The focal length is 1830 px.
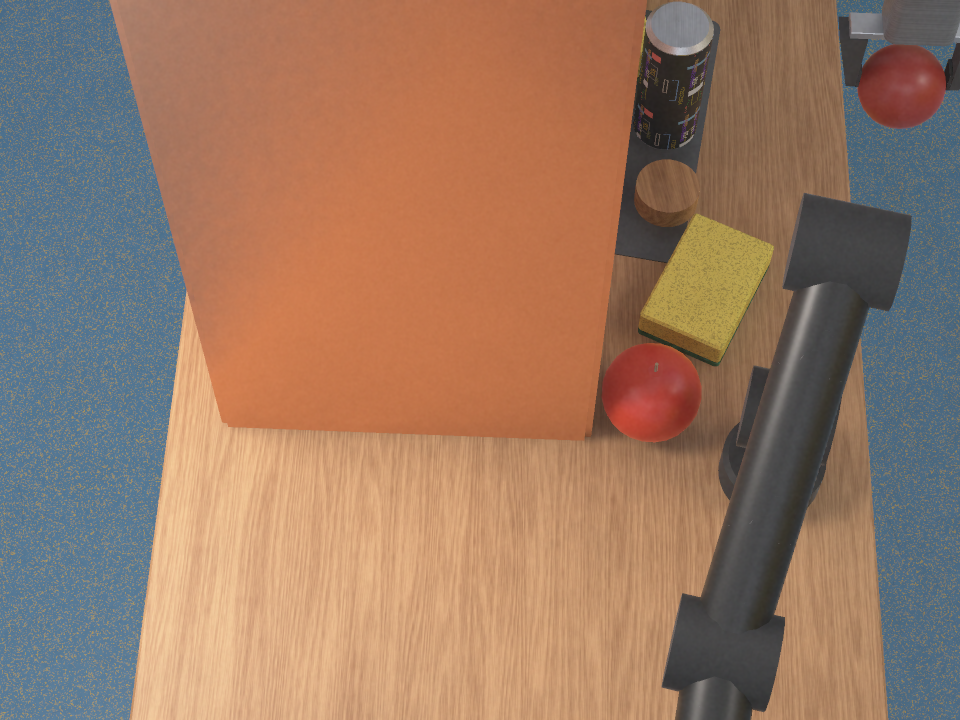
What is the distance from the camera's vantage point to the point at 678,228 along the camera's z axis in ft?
4.872

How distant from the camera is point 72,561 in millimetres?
2079

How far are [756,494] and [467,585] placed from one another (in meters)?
0.322

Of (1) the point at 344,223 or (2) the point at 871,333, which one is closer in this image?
(1) the point at 344,223

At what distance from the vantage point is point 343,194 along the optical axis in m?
1.110

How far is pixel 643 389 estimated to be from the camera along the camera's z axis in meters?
1.340

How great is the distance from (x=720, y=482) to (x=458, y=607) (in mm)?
219

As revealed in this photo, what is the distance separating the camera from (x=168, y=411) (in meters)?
2.171

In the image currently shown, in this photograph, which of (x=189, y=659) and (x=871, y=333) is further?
(x=871, y=333)

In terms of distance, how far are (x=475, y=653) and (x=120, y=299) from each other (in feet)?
3.512

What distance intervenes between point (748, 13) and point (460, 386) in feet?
1.603

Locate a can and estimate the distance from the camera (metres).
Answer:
(672, 74), 1.428 metres

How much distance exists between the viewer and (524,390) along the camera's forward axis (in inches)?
52.13

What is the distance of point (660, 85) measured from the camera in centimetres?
144.5

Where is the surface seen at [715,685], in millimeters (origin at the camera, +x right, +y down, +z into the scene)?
(140, 193, 1082)

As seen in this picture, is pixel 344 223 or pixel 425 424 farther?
pixel 425 424

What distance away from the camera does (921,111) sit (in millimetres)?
1243

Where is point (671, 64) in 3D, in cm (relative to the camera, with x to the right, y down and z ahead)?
(14.9, -23.0, 141.8)
